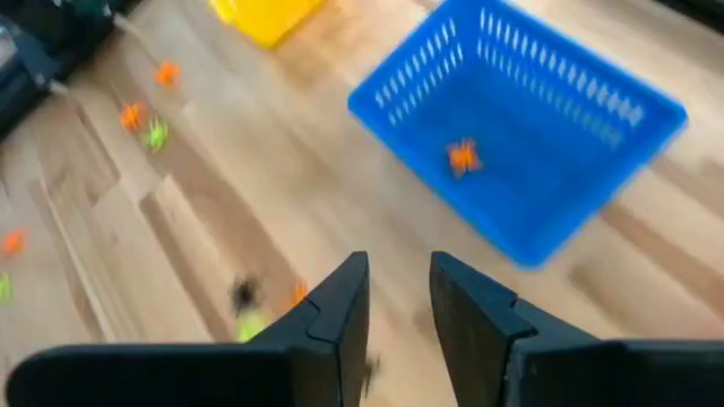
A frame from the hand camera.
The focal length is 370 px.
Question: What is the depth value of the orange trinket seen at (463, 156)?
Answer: 26.2 centimeters.

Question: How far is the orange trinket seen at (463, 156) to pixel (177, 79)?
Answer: 30.5 centimeters.

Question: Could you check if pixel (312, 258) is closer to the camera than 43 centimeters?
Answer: Yes.

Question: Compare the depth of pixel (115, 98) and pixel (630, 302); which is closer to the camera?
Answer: Pixel (630, 302).

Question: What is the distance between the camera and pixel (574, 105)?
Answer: 23.5 centimeters.

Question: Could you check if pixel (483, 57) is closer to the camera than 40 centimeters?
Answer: Yes.

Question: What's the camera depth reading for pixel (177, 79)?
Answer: 37.8 centimeters.

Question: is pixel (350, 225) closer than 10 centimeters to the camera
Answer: No.

